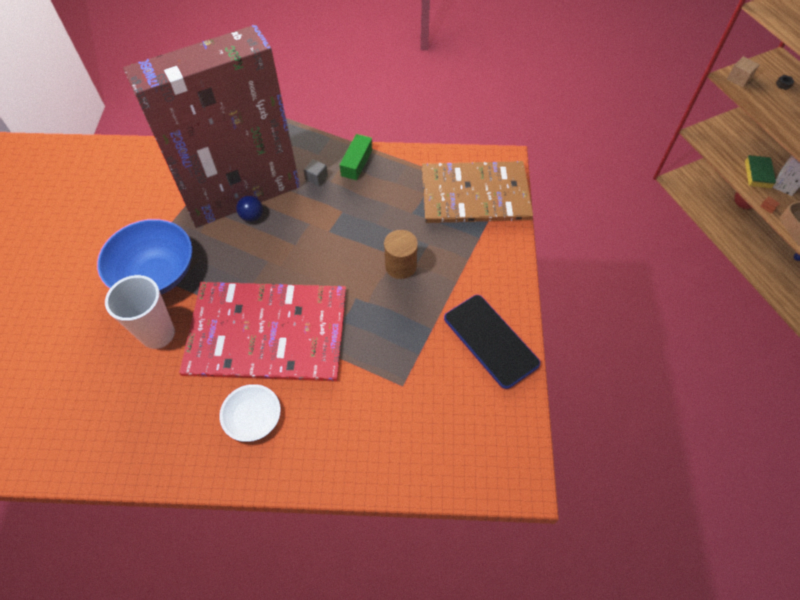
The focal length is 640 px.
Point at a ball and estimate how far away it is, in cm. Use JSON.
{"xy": [249, 208], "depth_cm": 103.3}
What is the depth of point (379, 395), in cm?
90.6
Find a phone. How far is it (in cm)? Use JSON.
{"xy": [492, 341], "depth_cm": 94.1}
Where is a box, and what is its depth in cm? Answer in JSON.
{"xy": [218, 121], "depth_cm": 91.6}
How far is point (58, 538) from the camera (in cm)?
165.8
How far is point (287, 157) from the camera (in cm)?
103.6
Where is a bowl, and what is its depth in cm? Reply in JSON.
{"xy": [146, 254], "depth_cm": 102.6}
